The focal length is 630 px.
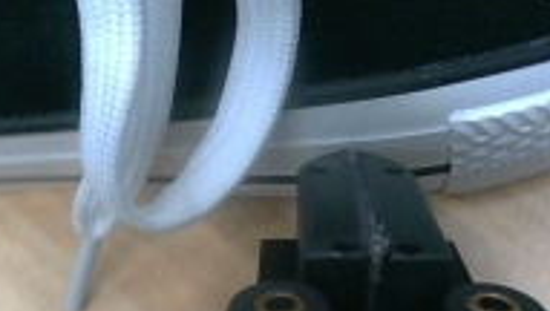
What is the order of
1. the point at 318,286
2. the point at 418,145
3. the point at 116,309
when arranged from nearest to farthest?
1. the point at 318,286
2. the point at 418,145
3. the point at 116,309

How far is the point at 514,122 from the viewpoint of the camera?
110 millimetres

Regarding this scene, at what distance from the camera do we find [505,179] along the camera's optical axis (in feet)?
0.40

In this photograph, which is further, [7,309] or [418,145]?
[7,309]

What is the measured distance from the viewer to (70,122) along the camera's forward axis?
0.376 ft

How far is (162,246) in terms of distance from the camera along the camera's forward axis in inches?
4.83

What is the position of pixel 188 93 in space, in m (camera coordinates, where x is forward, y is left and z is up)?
(0.107, 0.015, 0.010)

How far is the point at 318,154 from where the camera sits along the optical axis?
0.328 ft

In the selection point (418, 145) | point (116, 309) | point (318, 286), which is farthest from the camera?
point (116, 309)

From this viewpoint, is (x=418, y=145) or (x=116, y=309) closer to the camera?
(x=418, y=145)

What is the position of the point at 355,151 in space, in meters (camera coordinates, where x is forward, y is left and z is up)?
(0.099, -0.013, 0.001)

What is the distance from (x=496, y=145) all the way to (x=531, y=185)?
0.02m

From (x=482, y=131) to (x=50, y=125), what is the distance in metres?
0.08

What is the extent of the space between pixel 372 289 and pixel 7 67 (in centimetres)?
7.6

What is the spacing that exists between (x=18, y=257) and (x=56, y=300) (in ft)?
0.04

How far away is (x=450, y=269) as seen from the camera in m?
0.07

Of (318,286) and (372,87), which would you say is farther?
(372,87)

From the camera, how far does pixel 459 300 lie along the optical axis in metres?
0.07

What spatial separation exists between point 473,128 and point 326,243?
4.7 cm

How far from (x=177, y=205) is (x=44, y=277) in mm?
47

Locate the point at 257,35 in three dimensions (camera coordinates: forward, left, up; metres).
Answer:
(0.105, 0.003, 0.020)

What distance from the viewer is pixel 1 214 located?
12.7cm

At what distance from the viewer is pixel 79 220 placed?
0.396 feet
